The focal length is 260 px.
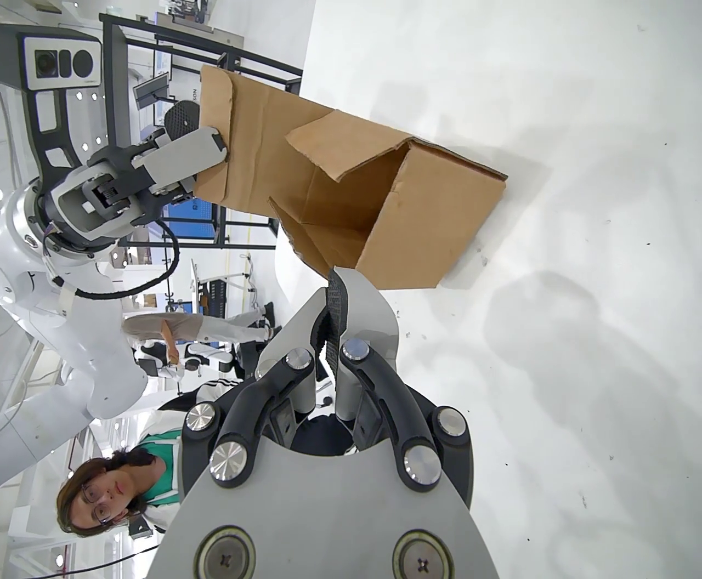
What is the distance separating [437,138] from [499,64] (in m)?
0.057

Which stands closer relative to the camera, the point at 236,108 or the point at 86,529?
the point at 236,108

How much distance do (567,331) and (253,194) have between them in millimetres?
206

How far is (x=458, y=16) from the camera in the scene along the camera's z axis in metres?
0.167

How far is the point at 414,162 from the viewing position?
4.81 inches

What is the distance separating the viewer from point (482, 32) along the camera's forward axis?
154mm

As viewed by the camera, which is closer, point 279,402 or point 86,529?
point 279,402

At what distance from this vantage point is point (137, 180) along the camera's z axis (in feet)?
0.499

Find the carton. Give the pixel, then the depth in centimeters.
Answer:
[433, 220], 14.9 centimeters

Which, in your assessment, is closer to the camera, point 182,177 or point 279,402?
point 279,402

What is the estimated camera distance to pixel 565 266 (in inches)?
5.01

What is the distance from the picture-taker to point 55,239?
0.621 ft

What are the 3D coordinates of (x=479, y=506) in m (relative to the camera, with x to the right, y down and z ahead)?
(0.103, 0.155, 0.176)

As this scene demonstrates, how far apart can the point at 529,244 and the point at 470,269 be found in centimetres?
4.0

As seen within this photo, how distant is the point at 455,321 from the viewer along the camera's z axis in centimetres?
18.8

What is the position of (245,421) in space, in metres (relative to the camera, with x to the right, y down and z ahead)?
(-0.022, 0.033, 0.065)

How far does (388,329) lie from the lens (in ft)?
0.288

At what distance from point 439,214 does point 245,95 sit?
12.8 centimetres
